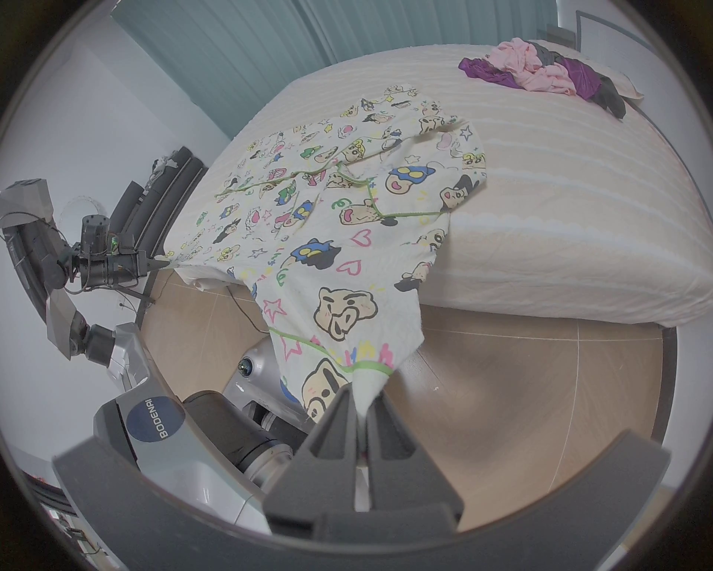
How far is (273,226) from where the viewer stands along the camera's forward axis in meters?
0.249

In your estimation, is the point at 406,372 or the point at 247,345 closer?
the point at 406,372

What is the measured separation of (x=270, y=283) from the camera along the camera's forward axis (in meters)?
0.151

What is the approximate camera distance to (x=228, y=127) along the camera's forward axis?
62.74 inches

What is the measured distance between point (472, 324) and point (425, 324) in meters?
0.146

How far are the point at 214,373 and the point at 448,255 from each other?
3.600ft

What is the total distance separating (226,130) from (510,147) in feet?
9.298

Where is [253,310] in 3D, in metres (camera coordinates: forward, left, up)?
(0.822, 0.476, -0.111)

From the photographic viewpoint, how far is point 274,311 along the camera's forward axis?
0.136 metres

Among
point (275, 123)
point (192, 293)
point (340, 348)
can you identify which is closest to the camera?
point (340, 348)

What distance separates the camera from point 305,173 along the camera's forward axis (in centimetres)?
30.0

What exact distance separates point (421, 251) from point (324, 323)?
96mm

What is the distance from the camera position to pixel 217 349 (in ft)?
2.697

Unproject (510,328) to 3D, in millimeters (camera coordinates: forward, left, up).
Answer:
(479, -468, -127)

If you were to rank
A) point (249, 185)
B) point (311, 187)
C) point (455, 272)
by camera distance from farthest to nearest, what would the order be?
1. point (249, 185)
2. point (311, 187)
3. point (455, 272)

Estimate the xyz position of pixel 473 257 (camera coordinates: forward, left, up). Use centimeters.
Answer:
(21.0, -14.2, 3.5)

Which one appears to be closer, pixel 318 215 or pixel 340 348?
pixel 340 348

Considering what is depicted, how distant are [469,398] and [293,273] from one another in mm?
581

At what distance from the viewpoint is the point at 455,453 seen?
40.2 centimetres

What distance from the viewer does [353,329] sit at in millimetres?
94

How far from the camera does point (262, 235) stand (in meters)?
0.246

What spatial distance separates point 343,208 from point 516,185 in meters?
0.216

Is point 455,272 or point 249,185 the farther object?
point 249,185
